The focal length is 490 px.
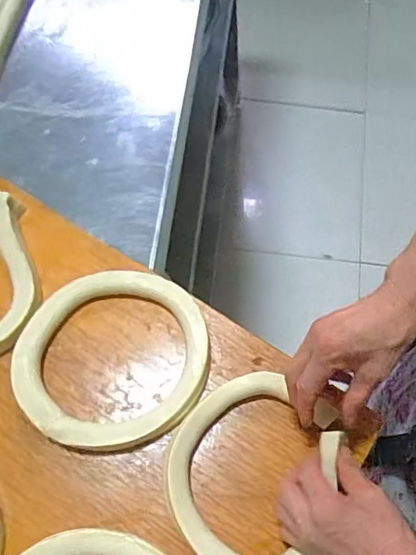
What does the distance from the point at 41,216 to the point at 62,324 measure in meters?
0.14

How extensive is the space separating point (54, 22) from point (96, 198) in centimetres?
33.3

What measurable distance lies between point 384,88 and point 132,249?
66.78 inches

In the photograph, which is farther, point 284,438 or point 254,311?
point 254,311

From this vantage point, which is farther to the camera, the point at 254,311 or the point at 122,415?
the point at 254,311

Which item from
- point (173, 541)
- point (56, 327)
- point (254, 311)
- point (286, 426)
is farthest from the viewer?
point (254, 311)

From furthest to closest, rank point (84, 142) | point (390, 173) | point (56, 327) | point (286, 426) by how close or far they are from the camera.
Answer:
1. point (390, 173)
2. point (84, 142)
3. point (56, 327)
4. point (286, 426)

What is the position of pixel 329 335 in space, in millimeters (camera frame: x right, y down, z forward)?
(96, 47, 374)

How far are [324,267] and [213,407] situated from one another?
1126 mm

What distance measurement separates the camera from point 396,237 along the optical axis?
1537 mm

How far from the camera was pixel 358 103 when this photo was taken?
6.062 ft

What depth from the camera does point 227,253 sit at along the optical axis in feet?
4.86

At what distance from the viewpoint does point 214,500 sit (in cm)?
42.4

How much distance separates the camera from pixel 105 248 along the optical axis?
571 millimetres

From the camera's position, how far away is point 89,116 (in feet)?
2.22

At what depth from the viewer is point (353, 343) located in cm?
36.9

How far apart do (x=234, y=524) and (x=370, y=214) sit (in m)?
1.38

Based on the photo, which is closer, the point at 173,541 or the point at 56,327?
the point at 173,541

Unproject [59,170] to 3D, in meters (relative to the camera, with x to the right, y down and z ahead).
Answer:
(-0.160, -0.113, 0.630)

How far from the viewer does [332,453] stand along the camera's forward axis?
0.40 meters

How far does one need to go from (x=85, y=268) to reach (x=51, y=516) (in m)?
0.25

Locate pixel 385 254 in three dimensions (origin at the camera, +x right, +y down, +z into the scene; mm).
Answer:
(556, -65, 1491)

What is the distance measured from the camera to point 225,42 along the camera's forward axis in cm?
135.2
